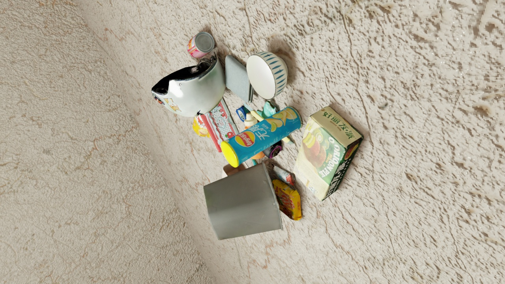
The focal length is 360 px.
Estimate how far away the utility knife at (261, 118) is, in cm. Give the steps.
Edges: (245, 123), (293, 143)
True size parallel to the image plane: about 14.6 cm
Size in the image = sqrt((293 - 245)^2 + (143 - 123)^2) = 52 px
Distance = focal length * true size / size in the image = 360 * 14.6 / 52 = 101.1 cm
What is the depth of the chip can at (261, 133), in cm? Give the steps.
Edges: (225, 157), (298, 113)
True size parallel to the image plane: about 21.7 cm
Size in the image = sqrt((298 - 225)^2 + (157 - 113)^2) = 85 px
Distance = focal length * true size / size in the image = 360 * 21.7 / 85 = 91.9 cm
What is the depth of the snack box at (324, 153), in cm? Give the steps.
Edges: (343, 117), (306, 188)
True size parallel to the image plane: about 19.1 cm
Size in the image = sqrt((343 - 306)^2 + (188 - 117)^2) = 80 px
Distance = focal length * true size / size in the image = 360 * 19.1 / 80 = 86.0 cm
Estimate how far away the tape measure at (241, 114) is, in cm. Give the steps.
Edges: (237, 108), (245, 119)
True size parallel to the image plane: about 4.4 cm
Size in the image = sqrt((245 - 237)^2 + (119 - 108)^2) = 14 px
Distance = focal length * true size / size in the image = 360 * 4.4 / 14 = 113.1 cm
